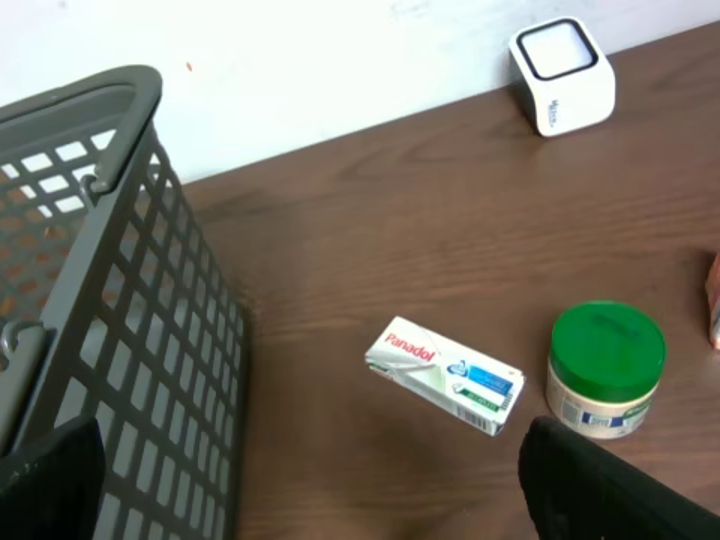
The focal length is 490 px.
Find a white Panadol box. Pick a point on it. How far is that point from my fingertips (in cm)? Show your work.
Where the fingertips would meet: at (307, 442), depth ≈ 9.5 cm
White Panadol box: at (450, 374), depth ≈ 38.8 cm
Ahead = object depth - fingertip depth = 38.8 - 9.5 = 29.3 cm
Right of the fingertips ≈ 11.1 cm
Down from the fingertips ≈ 4.9 cm
Total distance = √(ahead² + right² + down²) = √(29.3² + 11.1² + 4.9²) = 31.7 cm
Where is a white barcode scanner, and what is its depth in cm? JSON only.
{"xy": [564, 77], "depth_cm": 54.0}
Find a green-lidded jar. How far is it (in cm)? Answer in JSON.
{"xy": [606, 354], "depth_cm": 30.6}
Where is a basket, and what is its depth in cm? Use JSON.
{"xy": [0, 225], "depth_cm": 45.0}
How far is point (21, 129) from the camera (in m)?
0.376
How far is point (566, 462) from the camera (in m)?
0.078
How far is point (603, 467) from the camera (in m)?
0.071
